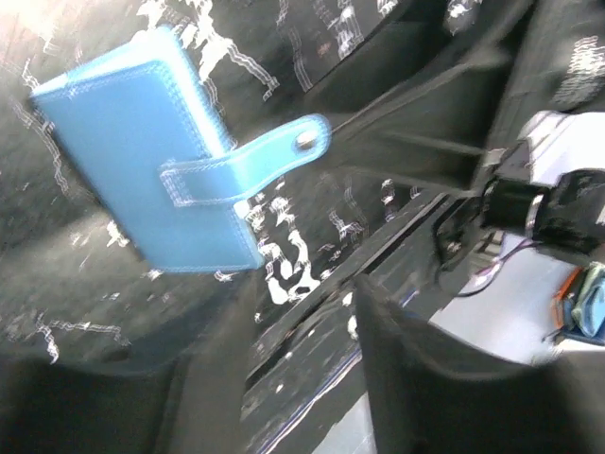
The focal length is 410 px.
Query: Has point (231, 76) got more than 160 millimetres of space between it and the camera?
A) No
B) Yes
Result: B)
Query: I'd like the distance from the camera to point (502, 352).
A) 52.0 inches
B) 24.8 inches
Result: B)
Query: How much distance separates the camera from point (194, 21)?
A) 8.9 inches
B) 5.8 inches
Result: A)
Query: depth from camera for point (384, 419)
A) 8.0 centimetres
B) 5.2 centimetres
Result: A)
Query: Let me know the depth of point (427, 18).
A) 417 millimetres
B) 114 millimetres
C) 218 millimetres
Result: C)
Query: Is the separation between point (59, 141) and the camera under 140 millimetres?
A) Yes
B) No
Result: B)
